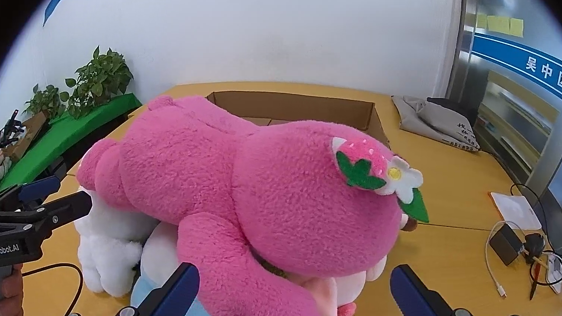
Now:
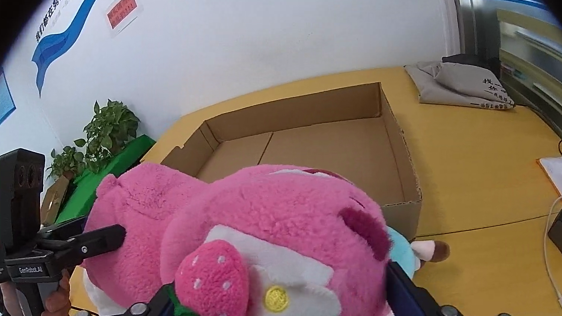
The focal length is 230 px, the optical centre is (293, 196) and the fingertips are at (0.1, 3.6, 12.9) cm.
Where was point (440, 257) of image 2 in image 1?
[410, 228]
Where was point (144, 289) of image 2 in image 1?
[210, 186]
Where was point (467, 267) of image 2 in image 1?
[425, 248]
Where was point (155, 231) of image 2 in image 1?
[228, 140]
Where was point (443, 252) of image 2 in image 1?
[412, 225]
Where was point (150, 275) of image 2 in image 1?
[219, 174]
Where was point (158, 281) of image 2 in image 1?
[227, 181]
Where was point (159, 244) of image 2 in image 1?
[233, 150]
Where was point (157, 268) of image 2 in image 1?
[228, 169]
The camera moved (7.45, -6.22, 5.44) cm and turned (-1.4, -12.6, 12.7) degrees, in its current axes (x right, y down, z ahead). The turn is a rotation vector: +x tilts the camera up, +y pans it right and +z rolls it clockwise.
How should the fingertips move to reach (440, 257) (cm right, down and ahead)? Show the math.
Same point in image 1: (410, 228)
Lens distortion: too large to triangulate
Estimated depth ~ 17.5 cm
Right of the camera ~ 13.5 cm
Down from the camera ~ 5.6 cm
Offset = (right, down, depth) - fingertips = (13.5, 5.6, 17.5) - (0.1, 3.6, 12.9) = (13.4, 2.0, 4.6) cm
Between the fingers? no
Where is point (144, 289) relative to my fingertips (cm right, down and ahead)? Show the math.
Same point in image 1: (210, 186)
Lens distortion: too large to triangulate
Estimated depth ~ 12.1 cm
Right of the camera ~ -10.1 cm
Down from the camera ~ 6.2 cm
Offset = (right, down, depth) - fingertips = (-10.1, 6.2, 12.1) - (0.1, 3.6, 12.9) = (-10.2, 2.6, -0.8) cm
Between the fingers? no
